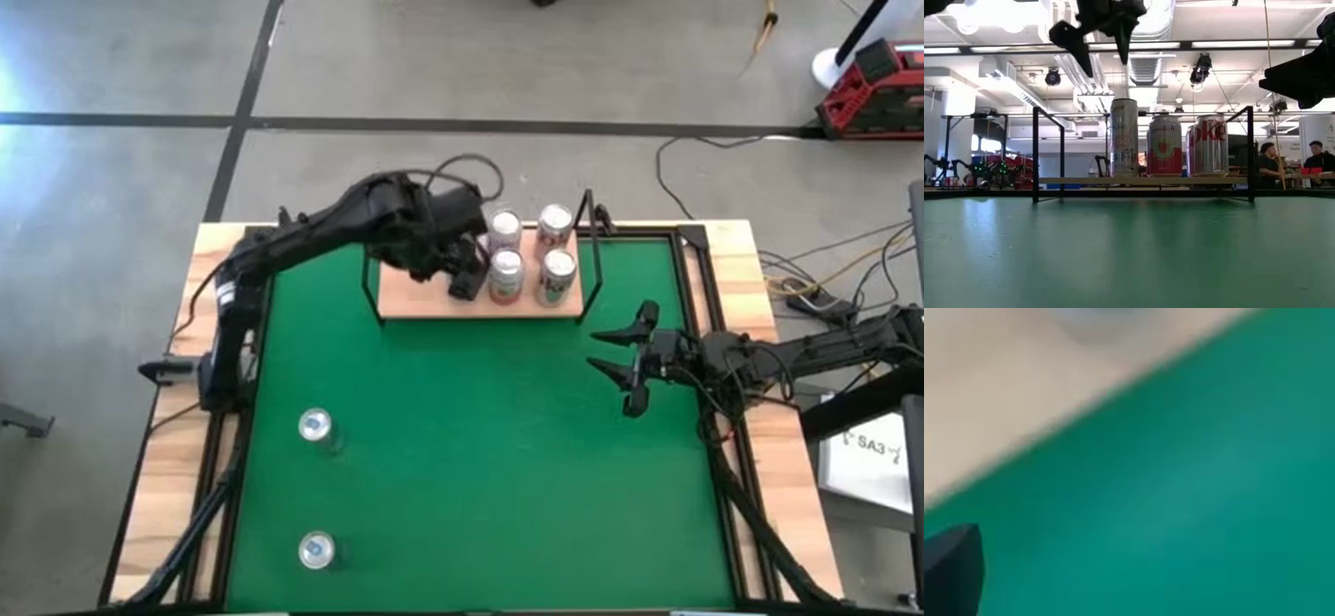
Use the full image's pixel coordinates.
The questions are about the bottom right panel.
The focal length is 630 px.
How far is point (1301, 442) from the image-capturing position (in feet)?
1.155

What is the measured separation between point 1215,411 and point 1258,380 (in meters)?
0.029

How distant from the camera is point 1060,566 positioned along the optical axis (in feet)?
1.151

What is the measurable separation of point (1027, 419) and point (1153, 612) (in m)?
0.136

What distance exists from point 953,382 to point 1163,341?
100 millimetres

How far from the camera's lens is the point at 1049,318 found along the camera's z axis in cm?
29.1

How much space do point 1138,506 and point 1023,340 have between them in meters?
0.114

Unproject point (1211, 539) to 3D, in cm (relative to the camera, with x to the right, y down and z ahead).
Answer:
(4.6, 4.3, 35.4)

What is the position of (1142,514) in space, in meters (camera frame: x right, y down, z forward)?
(0.007, 0.029, 0.350)

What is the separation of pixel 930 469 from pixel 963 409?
0.032 meters

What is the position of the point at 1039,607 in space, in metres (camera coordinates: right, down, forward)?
(-0.050, 0.081, 0.352)

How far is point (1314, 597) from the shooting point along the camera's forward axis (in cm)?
36.2

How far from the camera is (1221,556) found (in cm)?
35.6

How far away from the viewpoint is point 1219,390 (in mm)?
346

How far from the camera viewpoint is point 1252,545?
1.169ft

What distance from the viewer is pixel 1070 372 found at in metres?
0.295

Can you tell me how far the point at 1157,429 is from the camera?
34.6cm
